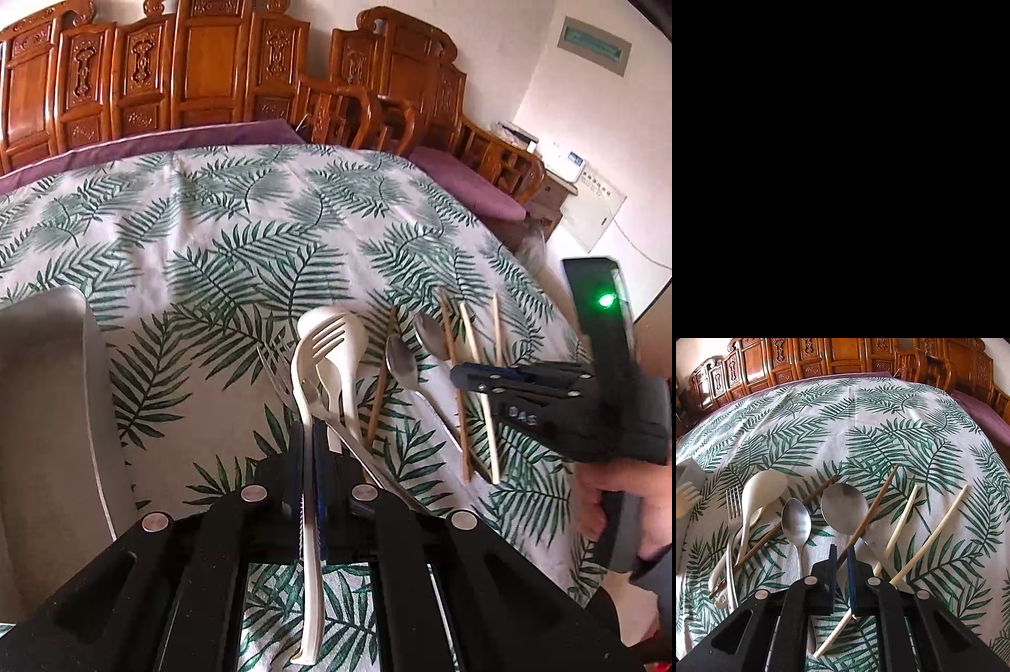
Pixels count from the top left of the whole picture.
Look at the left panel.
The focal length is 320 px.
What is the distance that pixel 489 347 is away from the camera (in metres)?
0.303

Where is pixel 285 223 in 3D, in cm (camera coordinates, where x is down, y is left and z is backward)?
(-13.0, 5.5, -34.6)

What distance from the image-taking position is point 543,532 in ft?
0.611

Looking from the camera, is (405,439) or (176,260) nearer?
(405,439)

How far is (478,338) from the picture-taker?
0.308 metres

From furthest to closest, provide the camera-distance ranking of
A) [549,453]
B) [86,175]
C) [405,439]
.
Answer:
[86,175]
[549,453]
[405,439]

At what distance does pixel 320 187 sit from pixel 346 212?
73 mm

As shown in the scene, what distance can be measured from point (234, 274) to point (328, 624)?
281mm

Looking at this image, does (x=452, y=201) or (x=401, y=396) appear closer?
(x=401, y=396)

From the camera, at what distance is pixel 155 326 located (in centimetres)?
22.0

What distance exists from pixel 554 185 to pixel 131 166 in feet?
5.507

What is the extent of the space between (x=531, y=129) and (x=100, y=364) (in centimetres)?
218.9

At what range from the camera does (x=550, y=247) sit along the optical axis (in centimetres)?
148.7

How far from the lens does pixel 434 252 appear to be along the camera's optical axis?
0.387 meters

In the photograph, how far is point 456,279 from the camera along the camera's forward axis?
1.197 ft

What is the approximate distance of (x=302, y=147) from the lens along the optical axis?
521 mm

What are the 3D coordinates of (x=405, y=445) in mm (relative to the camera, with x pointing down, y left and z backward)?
(76, -51, -212)
